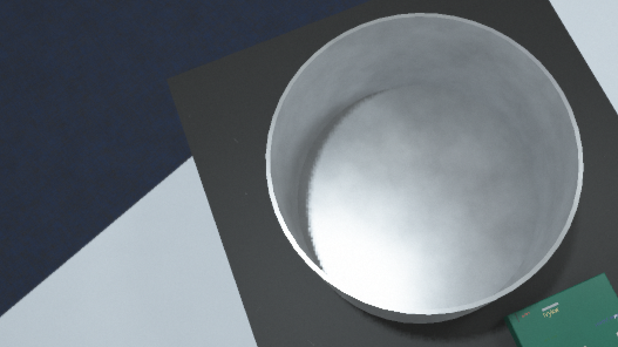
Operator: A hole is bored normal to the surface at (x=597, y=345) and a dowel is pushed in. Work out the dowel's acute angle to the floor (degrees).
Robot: about 90°
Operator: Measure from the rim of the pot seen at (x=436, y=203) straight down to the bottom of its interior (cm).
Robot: about 14.2 cm
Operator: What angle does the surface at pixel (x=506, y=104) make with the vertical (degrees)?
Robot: about 1°
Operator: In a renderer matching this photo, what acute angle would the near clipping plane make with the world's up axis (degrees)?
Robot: about 72°
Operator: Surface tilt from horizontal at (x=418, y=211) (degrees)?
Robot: about 0°
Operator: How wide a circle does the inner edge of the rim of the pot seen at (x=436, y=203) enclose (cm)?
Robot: about 24.7 cm
